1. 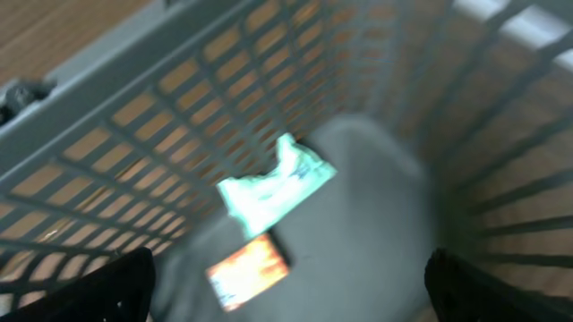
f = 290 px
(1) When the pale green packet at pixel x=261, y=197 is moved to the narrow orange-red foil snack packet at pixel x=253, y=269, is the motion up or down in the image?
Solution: Down.
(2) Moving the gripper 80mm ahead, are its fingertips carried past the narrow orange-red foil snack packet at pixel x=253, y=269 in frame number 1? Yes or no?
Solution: No.
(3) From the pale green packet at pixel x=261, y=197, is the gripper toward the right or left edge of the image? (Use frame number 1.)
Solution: Right.
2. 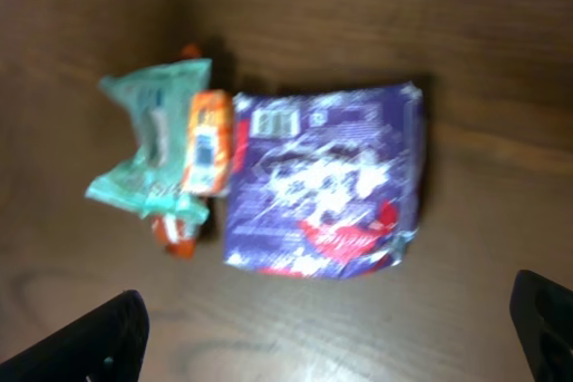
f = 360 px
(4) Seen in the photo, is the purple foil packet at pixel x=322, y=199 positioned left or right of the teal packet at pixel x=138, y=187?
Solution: Right.
